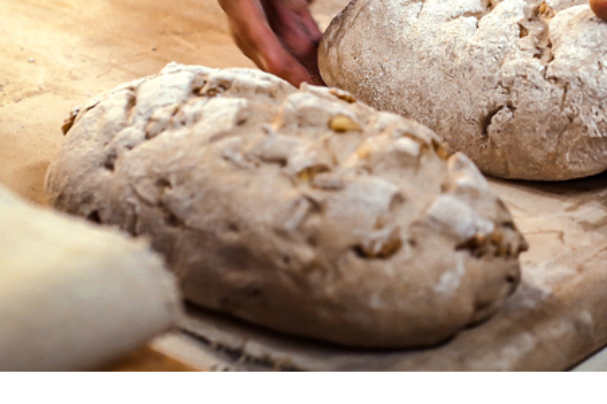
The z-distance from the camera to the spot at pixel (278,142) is 81.4 cm.
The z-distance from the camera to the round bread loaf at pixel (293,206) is 78.8 cm.
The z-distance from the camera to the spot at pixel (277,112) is 85.1 cm.
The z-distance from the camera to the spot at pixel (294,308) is 78.1 cm.
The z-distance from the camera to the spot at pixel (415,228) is 78.7 cm.
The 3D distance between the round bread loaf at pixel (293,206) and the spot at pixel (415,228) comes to 6.7 cm.
